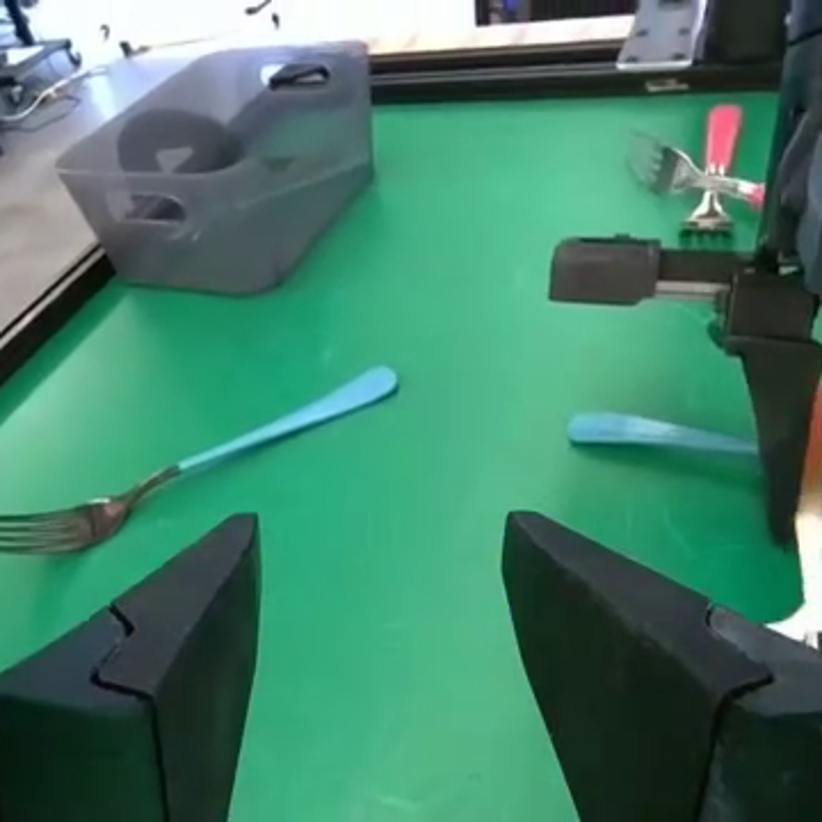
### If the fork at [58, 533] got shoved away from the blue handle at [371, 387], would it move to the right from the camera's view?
No

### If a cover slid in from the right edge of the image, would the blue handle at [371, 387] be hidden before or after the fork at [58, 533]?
Before

